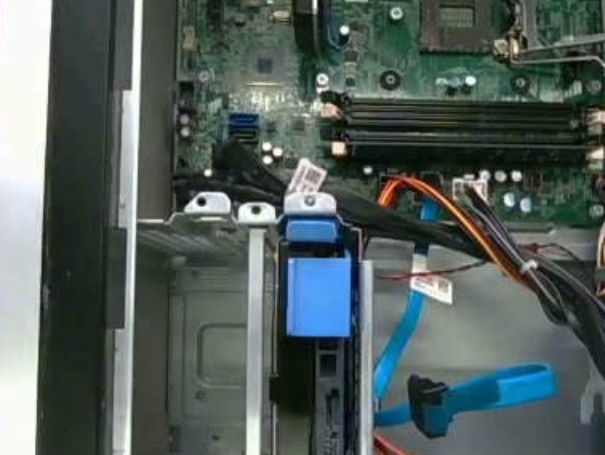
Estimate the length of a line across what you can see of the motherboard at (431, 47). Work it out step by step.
Actual size ≈ 23.7 cm
Endpoints: (180, 45), (604, 49)
Size in the image = √((604 − 180)² + (49 − 45)²) = 424 px
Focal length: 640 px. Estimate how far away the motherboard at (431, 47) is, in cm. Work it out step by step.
Depth = focal length × actual size ÷ size in the image = 640 × 23.7 ÷ 424 = 35.8 cm
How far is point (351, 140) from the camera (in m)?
0.340
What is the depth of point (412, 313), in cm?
30.0
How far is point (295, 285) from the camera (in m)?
0.212
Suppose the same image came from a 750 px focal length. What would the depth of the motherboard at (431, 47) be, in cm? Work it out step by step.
Depth = focal length × actual size ÷ size in the image = 750 × 23.7 ÷ 424 = 41.9 cm
